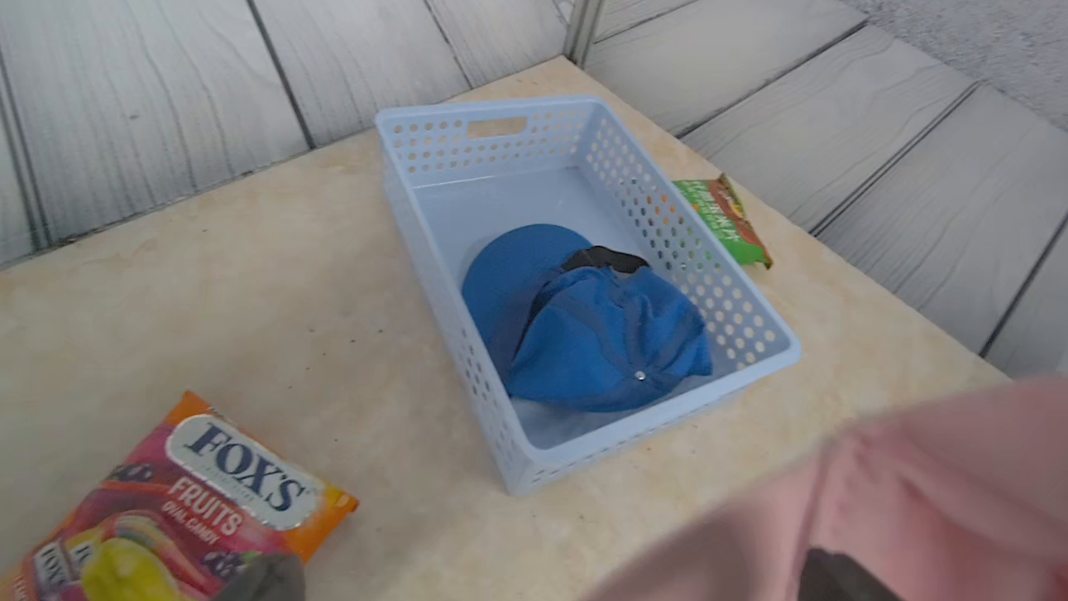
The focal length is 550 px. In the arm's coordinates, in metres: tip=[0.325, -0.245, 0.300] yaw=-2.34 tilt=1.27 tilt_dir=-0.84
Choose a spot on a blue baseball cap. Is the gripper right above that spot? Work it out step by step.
Blue baseball cap: at (588, 330)
Spot straight below the gripper: below the picture
Gap right in the picture ≈ 0.091 m
Gap up in the picture ≈ 0.226 m
Picture right, in the arm's axes = (cos(yaw), sin(yaw)) = (cos(-2.34), sin(-2.34)) = (-0.696, -0.718)
Picture up, in the arm's axes = (-sin(yaw), cos(yaw)) = (0.718, -0.696)
Move = gap right * picture right + gap up * picture up = 0.091 * (-0.696, -0.718) + 0.226 * (0.718, -0.696) = (0.099, -0.223) m
Goal = tip + move = (0.325, -0.245) + (0.099, -0.223) = (0.424, -0.468) m
Distance to move = sqrt(0.099^2 + (-0.223)^2) = 0.244 m
Lined up (within 0.02 m)? 0.244 >= 0.02, so no
